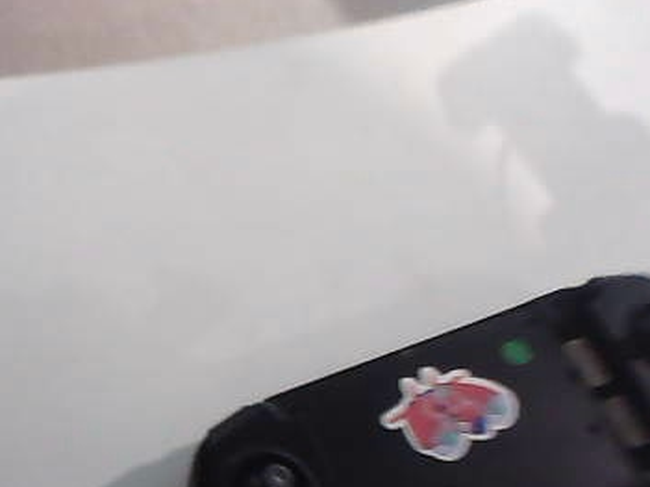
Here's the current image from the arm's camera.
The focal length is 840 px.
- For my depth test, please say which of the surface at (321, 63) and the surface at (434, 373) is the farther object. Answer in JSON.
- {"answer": "surface at (321, 63)"}
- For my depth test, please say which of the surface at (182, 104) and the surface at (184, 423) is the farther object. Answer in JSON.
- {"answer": "surface at (182, 104)"}
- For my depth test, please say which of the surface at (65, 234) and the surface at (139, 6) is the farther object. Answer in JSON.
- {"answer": "surface at (139, 6)"}
